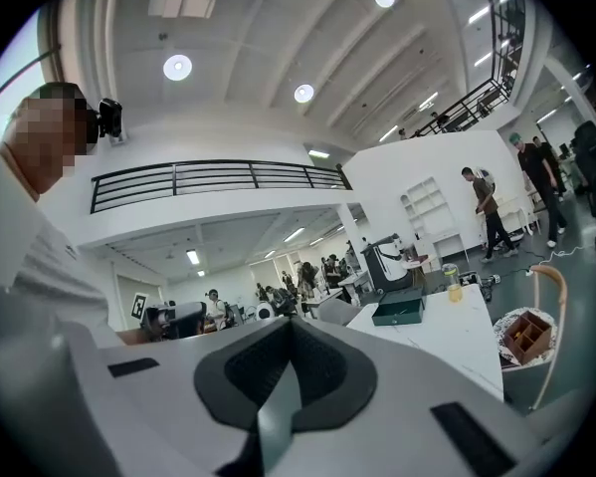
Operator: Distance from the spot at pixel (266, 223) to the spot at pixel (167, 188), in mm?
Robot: about 2249 mm
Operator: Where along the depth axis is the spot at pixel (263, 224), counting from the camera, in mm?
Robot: about 3647 mm
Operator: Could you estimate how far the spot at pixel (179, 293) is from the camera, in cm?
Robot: about 468.4 cm
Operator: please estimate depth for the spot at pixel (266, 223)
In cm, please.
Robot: about 368.1 cm
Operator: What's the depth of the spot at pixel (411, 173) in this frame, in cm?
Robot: about 288.7 cm
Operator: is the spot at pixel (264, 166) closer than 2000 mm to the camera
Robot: no
